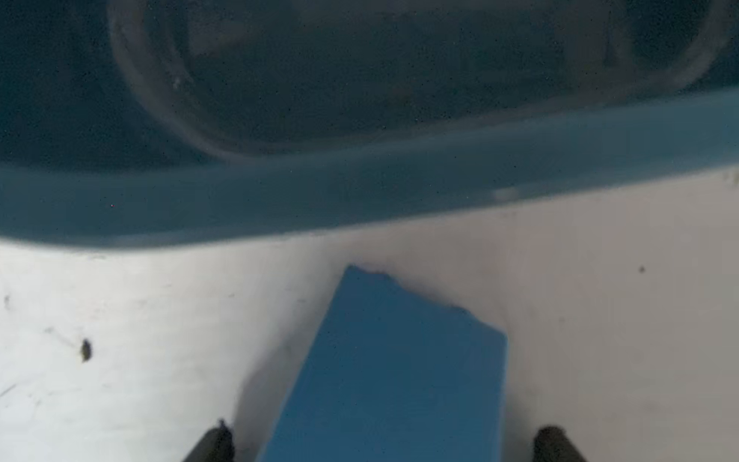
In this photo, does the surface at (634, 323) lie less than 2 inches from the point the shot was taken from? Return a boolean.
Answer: False
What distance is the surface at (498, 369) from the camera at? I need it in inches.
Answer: 3.4 inches.
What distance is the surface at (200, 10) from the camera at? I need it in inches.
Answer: 4.1 inches.
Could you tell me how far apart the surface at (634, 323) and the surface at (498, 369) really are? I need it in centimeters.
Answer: 3.7 centimeters.
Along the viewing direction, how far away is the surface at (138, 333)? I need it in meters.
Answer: 0.107 meters.
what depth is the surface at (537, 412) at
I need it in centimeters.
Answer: 10.3 centimeters.
